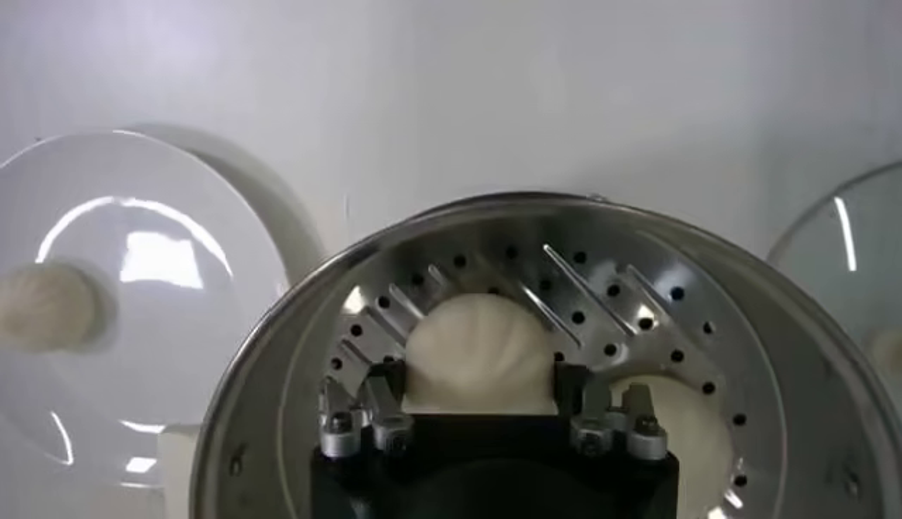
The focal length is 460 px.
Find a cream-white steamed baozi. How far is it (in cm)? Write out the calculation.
Location: (48, 306)
Edge pixels: (47, 264), (47, 349)
Size in the image = 349 - 264 = 85 px
Real size ≈ 7.4 cm
Depth = focal length · real size / size in the image = 460 · 7.4 / 85 = 40.0 cm
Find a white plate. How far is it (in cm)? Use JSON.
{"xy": [117, 208], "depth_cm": 40.5}
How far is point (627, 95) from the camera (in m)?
0.362
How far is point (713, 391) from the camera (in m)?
0.244
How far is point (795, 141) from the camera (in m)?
0.359
